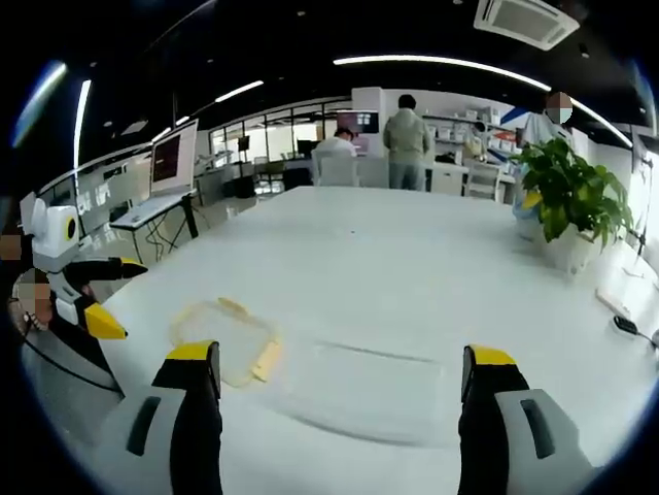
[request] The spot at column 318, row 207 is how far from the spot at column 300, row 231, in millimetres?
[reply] Approximately 231 mm.
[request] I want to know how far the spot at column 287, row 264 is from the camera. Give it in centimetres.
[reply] Approximately 44.8 cm.
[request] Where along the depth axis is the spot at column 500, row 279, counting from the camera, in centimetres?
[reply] Approximately 34.9 cm.
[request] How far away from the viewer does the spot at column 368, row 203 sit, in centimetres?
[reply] Approximately 84.1 cm.
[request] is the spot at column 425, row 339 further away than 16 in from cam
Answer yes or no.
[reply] No.
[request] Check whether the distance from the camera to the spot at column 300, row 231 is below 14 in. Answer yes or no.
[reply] No.
